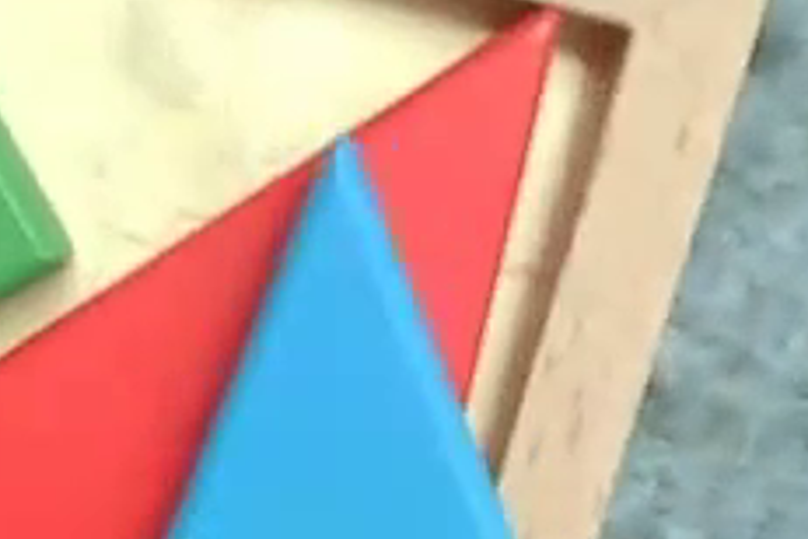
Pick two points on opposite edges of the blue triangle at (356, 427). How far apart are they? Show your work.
Physical size ≈ 2.1 cm
Edge pixels: (235, 377), (490, 483)
Size in pixels = sqrt((490 - 235)^2 + (483 - 377)^2) = 276 px
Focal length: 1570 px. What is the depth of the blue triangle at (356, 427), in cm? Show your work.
Distance from the camera = focal length * physical size / size in pixels = 1570 * 2.1 / 276 = 11.9 cm
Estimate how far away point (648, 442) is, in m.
0.135
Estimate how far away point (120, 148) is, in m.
0.128
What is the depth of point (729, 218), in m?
0.132
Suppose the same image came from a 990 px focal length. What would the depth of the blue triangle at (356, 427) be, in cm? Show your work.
Distance from the camera = focal length * physical size / size in pixels = 990 * 2.1 / 276 = 7.5 cm
